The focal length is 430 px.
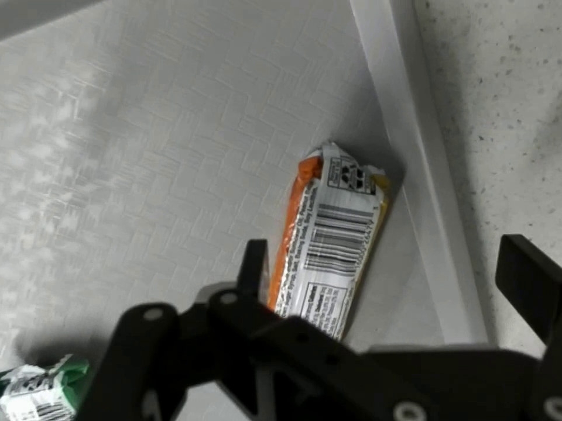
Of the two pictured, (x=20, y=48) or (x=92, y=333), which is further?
(x=92, y=333)

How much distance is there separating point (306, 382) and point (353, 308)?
0.517ft

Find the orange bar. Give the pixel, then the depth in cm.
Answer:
(335, 234), 18.7 cm

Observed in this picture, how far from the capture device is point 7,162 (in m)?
0.20

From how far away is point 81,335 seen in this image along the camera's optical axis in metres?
0.23

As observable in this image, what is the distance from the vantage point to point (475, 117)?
0.651 feet

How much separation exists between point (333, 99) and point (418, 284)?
11.0 cm

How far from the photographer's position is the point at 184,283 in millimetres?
225

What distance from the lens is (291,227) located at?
7.50 inches

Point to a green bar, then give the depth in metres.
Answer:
(41, 392), 0.216 metres

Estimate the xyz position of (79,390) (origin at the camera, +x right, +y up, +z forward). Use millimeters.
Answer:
(-101, -90, 221)

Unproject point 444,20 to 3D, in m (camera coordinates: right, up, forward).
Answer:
(0.071, 0.083, 0.183)

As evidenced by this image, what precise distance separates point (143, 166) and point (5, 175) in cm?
6.1

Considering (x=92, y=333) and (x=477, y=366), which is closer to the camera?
(x=477, y=366)

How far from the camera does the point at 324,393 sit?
7.8cm

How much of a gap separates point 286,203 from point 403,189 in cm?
5.8

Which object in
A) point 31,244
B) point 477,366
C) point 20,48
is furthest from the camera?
point 31,244

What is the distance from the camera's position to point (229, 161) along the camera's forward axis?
7.94 inches

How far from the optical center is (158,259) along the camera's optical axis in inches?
8.62
